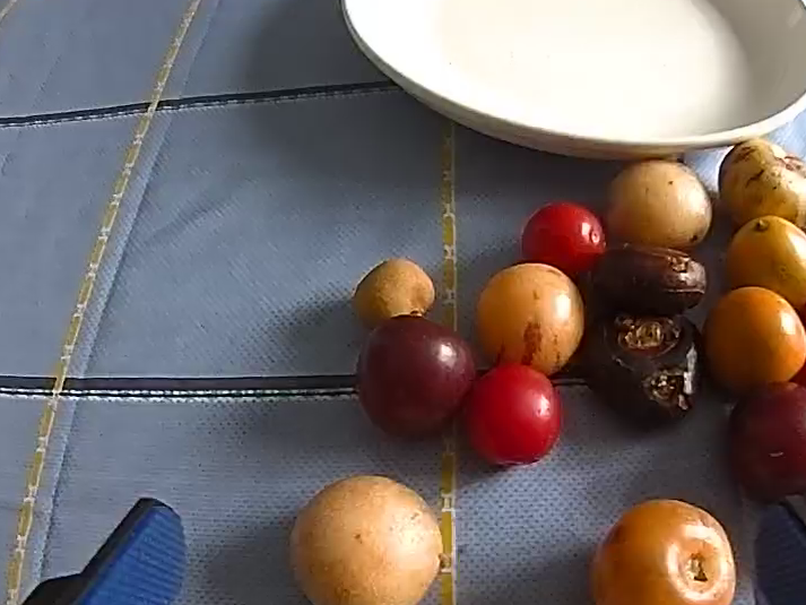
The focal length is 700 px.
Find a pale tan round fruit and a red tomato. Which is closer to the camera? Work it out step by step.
Pale tan round fruit: pixel (367, 538), depth ≈ 18.6 cm
Red tomato: pixel (512, 412), depth ≈ 21.4 cm
Comparison: 18.6 < 21.4
Closer: pale tan round fruit
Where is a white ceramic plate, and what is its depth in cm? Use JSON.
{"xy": [569, 23], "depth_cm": 35.7}
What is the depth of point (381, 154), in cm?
30.8
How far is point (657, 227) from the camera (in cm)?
25.9
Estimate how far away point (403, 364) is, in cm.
21.4
